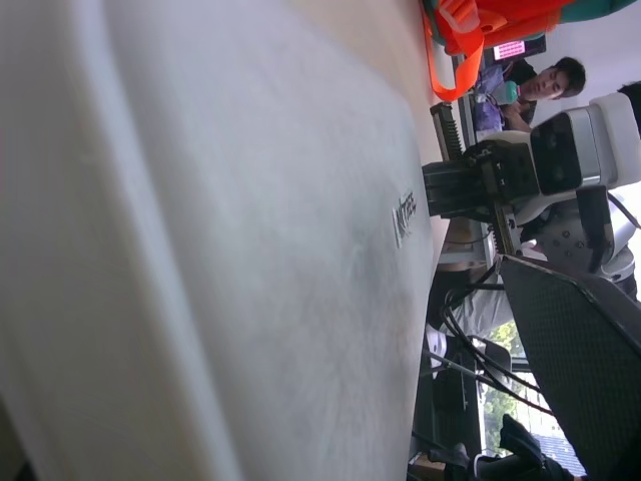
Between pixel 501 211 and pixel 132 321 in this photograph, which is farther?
pixel 501 211

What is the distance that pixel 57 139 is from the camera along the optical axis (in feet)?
0.175

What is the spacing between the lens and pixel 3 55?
71mm

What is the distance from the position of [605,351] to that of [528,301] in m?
0.021

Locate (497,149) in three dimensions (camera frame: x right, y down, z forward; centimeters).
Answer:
(10.8, -5.6, 23.9)

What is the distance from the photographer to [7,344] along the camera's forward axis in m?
0.053

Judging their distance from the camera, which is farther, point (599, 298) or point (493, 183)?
point (493, 183)

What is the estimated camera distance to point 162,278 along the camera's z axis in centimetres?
5.4

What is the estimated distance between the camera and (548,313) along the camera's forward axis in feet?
0.249

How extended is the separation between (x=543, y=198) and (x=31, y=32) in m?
0.242

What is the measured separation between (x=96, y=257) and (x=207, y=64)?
1.61 inches

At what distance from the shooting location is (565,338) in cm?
7.1

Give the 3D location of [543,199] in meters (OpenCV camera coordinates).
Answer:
(0.131, -0.025, 0.229)

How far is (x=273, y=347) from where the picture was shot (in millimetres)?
74

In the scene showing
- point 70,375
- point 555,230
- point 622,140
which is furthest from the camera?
point 555,230

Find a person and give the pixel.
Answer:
[545, 80]

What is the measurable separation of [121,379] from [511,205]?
0.240 m

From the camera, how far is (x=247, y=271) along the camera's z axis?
0.071m
